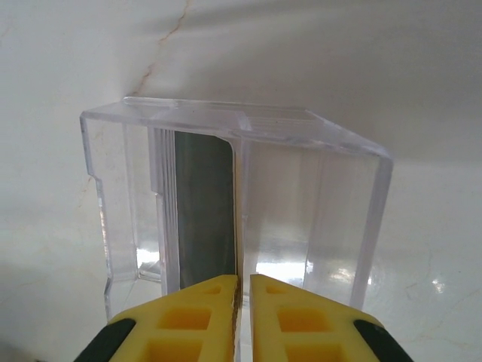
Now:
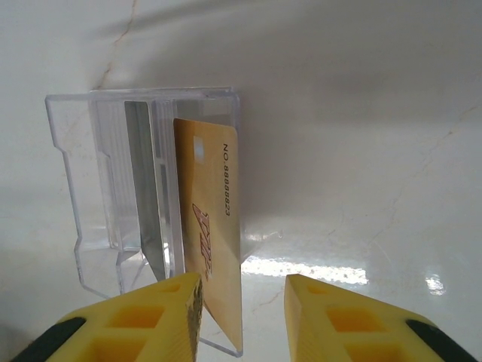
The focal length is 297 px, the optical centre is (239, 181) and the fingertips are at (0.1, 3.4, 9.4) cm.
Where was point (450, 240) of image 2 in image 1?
out of view
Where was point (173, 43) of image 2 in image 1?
[236, 48]
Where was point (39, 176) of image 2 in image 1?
[54, 189]
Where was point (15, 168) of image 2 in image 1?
[25, 177]
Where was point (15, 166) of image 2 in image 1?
[25, 175]
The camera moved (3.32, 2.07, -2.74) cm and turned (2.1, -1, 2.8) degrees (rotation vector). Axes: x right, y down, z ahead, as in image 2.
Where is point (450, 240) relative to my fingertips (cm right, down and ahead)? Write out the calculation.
In image 1: out of view, so can't triangulate
Depth ≈ 14.1 cm
Right of the camera ≈ 10.2 cm
Down from the camera ≈ 2.8 cm
From the fingertips = (right, down, depth) - fingertips = (10.2, 2.8, 14.1) - (0.1, 3.4, 9.4) = (10.1, -0.6, 4.7) cm
Is that point where the fingertips would close? no
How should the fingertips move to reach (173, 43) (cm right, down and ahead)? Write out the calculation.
In image 1: (236, 48)
Lens distortion: small
Without the rotation = (236, 48) rotated by (-2.1, 1, -2.8) degrees = (235, 61)
Parallax in x = 235 - 173 = 62 px
Pixels from centre = 235 - 239 = -4 px
Depth = (focal length × move right - pixels from centre × move ahead) / parallax = (297 × 3.32 - (-4) × (-2.74)) / 62 = (986.04 - 10.96) / 62 = 975.08 / 62 = 15.7 cm
Right of the camera = (x - centre x) × depth / focal length = (173 - 239) × 15.7 / 297 = -3.5 cm
Down from the camera = (y - centre y) × depth / focal length = (43 - 181) × 15.7 / 297 = -7.3 cm
From the fingertips = (right, down, depth) - fingertips = (-3.5, -7.3, 15.7) - (0.1, 3.4, 9.4) = (-3.6, -10.7, 6.3) cm
Is that point where the fingertips would close? no
